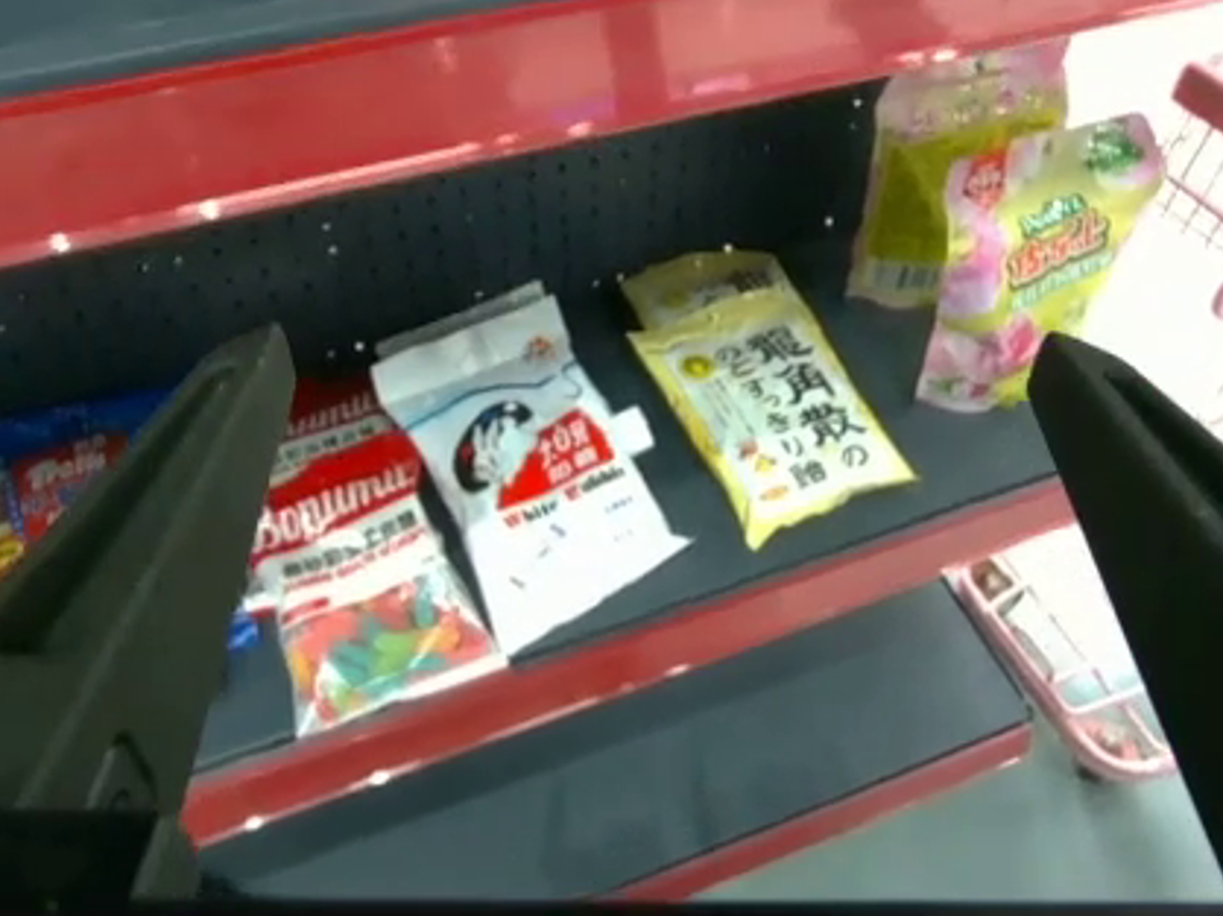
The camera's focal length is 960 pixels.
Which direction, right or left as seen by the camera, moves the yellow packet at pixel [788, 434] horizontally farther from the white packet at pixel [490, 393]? Right
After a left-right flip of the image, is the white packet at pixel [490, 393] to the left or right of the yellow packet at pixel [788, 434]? Right
